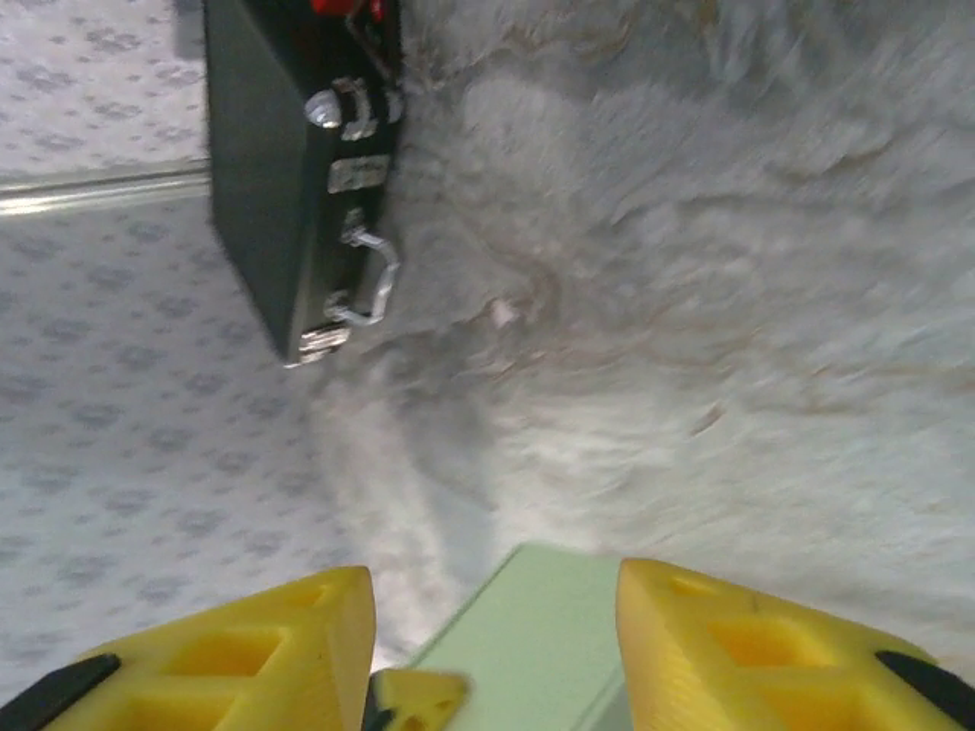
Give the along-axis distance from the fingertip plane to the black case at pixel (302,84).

Around 33.0 cm

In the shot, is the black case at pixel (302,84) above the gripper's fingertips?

Yes

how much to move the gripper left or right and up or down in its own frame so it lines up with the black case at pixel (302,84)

Left by 11.4 cm; up by 7.4 cm

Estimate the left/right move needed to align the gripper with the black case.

Left by 11.4 cm

